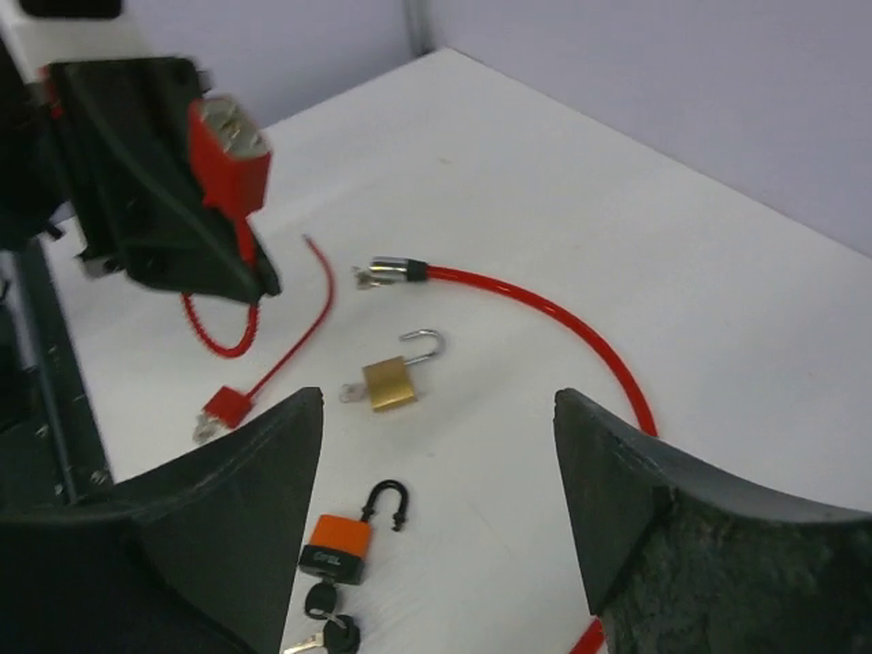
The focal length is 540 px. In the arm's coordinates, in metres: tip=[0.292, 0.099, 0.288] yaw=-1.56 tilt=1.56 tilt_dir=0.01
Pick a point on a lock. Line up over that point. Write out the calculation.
Lock: at (334, 555)
Going straight down, the gripper lands at: (493, 618)
Gap right in the image ≈ -0.112 m
Gap up in the image ≈ 0.038 m
Image right, in the arm's axes = (cos(yaw), sin(yaw)) = (cos(-1.56), sin(-1.56)) = (0.011, -1.000)
Image up, in the arm's axes = (-sin(yaw), cos(yaw)) = (1.000, 0.011)
Move = gap right · image right + gap up · image up = -0.112 · (0.011, -1.000) + 0.038 · (1.000, 0.011) = (0.037, 0.112) m
Target = tip + move = (0.292, 0.099) + (0.037, 0.112) = (0.329, 0.211) m
Distance to move = √(0.037² + 0.112²) = 0.118 m
Lined up before moving (within 0.02 m)? 0.118 ≥ 0.02, so no
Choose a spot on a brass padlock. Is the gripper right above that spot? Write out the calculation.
Brass padlock: at (388, 387)
Going straight down, the gripper lands at: (493, 618)
Gap right in the image ≈ -0.082 m
Gap up in the image ≈ 0.185 m
Image right, in the arm's axes = (cos(yaw), sin(yaw)) = (cos(-1.56), sin(-1.56)) = (0.011, -1.000)
Image up, in the arm's axes = (-sin(yaw), cos(yaw)) = (1.000, 0.011)
Move = gap right · image right + gap up · image up = -0.082 · (0.011, -1.000) + 0.185 · (1.000, 0.011) = (0.184, 0.084) m
Target = tip + move = (0.292, 0.099) + (0.184, 0.084) = (0.476, 0.183) m
Distance to move = √(0.184² + 0.084²) = 0.202 m
Lined up (within 0.02 m)? 0.202 ≥ 0.02, so no
